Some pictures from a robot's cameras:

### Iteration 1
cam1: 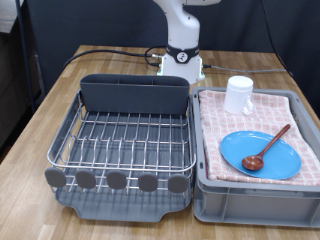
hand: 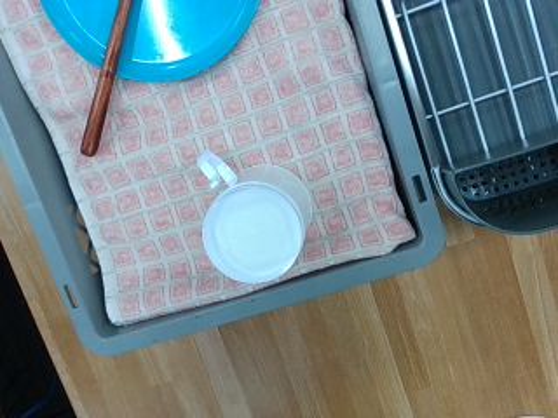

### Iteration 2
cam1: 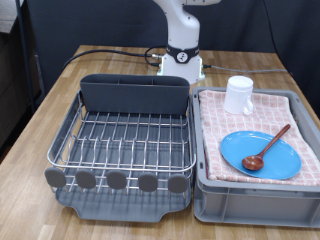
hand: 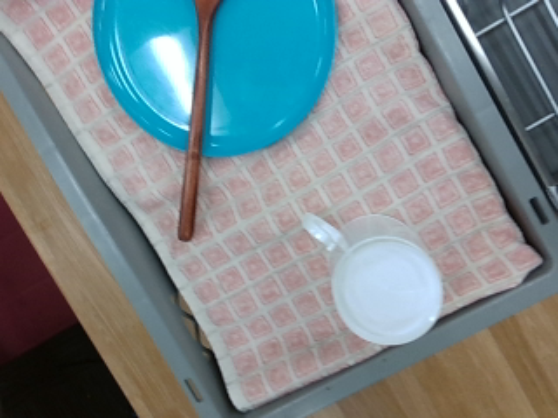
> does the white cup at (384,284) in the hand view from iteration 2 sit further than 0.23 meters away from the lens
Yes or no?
yes
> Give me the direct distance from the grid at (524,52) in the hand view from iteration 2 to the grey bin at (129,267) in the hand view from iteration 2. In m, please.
That's roughly 0.353 meters.
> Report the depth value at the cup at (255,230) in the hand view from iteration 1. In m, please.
Roughly 0.349 meters from the viewpoint.
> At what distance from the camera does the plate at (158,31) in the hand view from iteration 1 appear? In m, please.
About 0.400 meters from the camera.
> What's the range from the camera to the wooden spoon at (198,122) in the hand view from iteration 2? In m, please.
Somewhere near 0.389 meters.
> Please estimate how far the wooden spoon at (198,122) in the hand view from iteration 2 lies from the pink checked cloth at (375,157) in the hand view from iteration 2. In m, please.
Roughly 0.133 meters in a straight line.
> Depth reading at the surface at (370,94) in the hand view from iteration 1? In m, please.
I'd estimate 0.405 meters.
